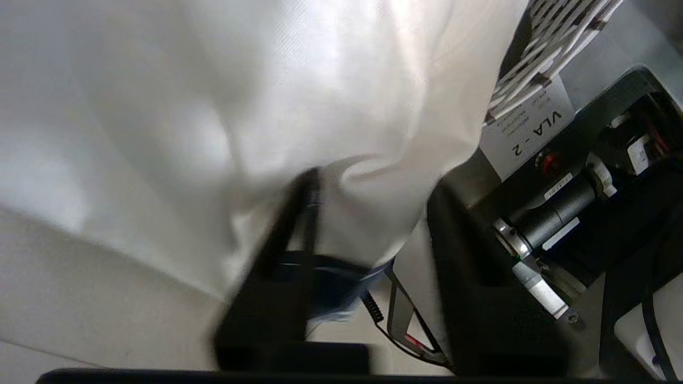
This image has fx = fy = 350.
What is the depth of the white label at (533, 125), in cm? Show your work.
Actual size ≈ 9.9 cm
Edges: (487, 158), (569, 100)
Size in pixels = √((569 − 487)² + (158 − 100)²) = 100 px
Distance = focal length × actual size ÷ size in pixels = 350 × 9.9 ÷ 100 = 34.6 cm
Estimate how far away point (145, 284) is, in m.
0.579
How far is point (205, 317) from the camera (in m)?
0.639
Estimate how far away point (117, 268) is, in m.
0.553
